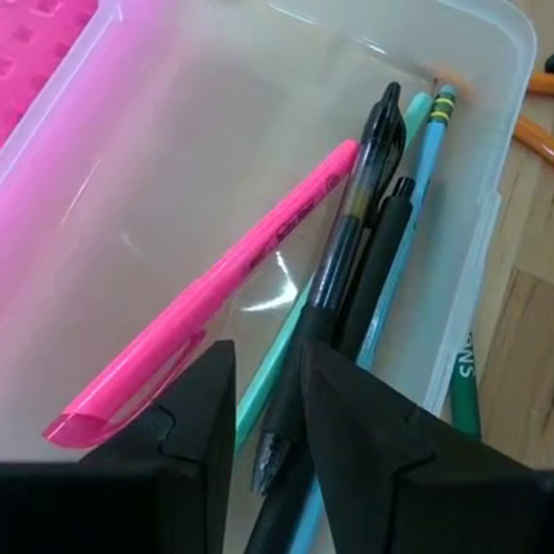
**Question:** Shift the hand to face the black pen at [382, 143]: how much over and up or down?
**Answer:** 0.042 m to the right, 0.041 m up

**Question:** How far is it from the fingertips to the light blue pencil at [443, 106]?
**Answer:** approx. 0.132 m

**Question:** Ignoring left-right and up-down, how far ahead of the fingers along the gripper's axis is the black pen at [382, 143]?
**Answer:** approx. 0.081 m

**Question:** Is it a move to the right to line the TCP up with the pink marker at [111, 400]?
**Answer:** no

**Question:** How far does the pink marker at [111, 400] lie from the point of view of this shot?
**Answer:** approx. 0.141 m

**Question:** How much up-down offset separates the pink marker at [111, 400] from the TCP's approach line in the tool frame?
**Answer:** 0.025 m down

